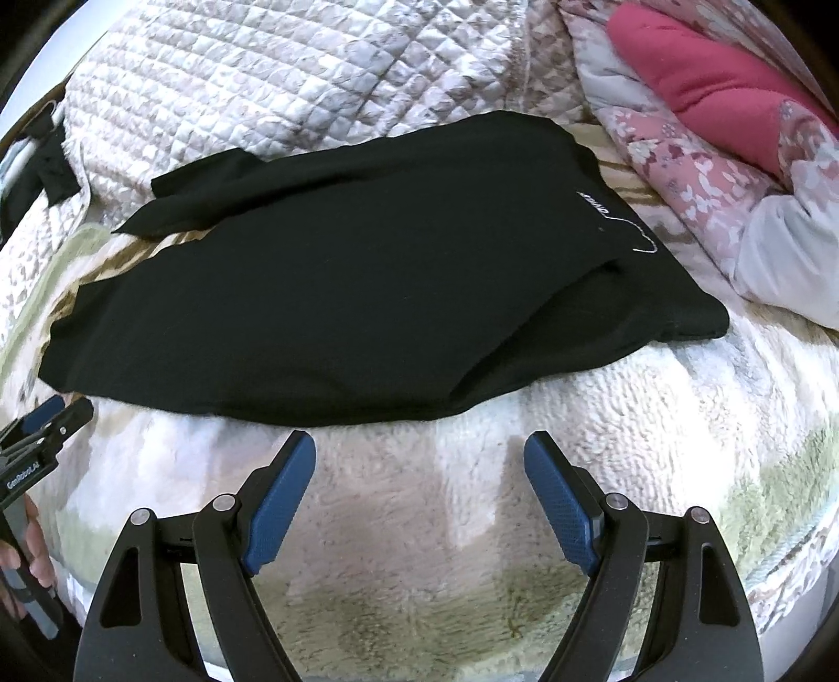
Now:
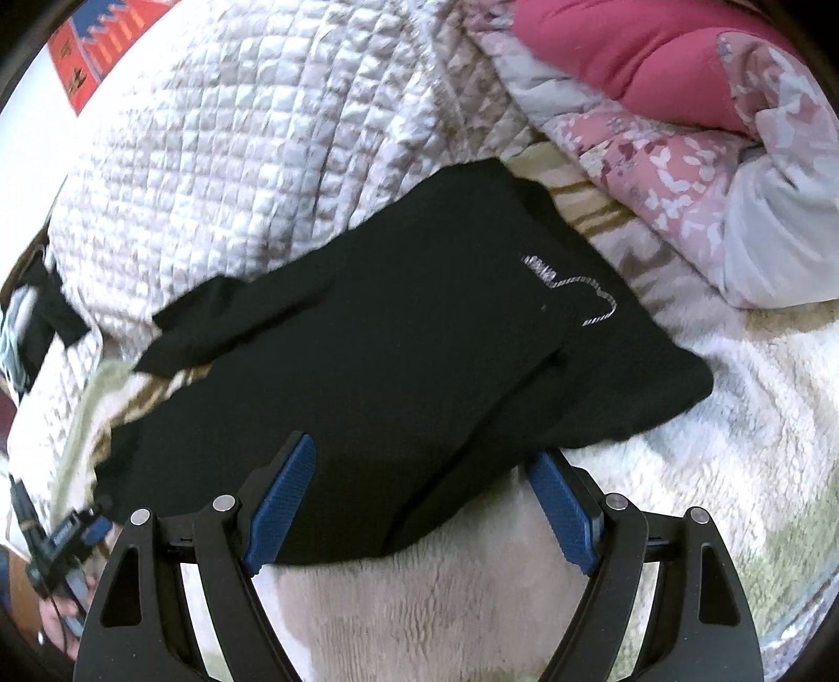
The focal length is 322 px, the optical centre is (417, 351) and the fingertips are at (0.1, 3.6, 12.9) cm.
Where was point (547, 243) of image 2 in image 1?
[596, 192]
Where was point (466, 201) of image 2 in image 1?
[526, 138]
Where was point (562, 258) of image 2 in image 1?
[611, 205]
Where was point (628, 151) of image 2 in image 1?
[675, 153]
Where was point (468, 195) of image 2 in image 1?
[525, 137]
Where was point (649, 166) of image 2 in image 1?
[692, 168]
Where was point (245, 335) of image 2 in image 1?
[266, 197]
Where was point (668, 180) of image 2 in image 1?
[705, 183]
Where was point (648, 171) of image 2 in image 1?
[690, 171]
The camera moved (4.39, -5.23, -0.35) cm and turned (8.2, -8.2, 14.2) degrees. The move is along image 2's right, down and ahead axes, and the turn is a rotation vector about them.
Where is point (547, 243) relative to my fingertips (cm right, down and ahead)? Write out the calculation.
Match in image 1: (596, 192)
Lens distortion: too large to triangulate
Estimated depth ~ 19.2 cm
Right of the camera ~ 8.5 cm
Down from the camera ~ -7.1 cm
From the fingertips = (right, down, depth) - fingertips = (8.5, -7.1, 19.2) - (0.1, 3.6, 12.9) = (8.4, -10.7, 6.3) cm
Between the fingers? no
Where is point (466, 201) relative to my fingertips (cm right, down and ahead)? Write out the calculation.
Match in image 1: (526, 138)
Lens distortion: too large to triangulate
Estimated depth ~ 24.3 cm
Right of the camera ~ 4.0 cm
Down from the camera ~ -12.4 cm
From the fingertips = (right, down, depth) - fingertips = (4.0, -12.4, 24.3) - (0.1, 3.6, 12.9) = (3.9, -16.0, 11.4) cm
Between the fingers? no
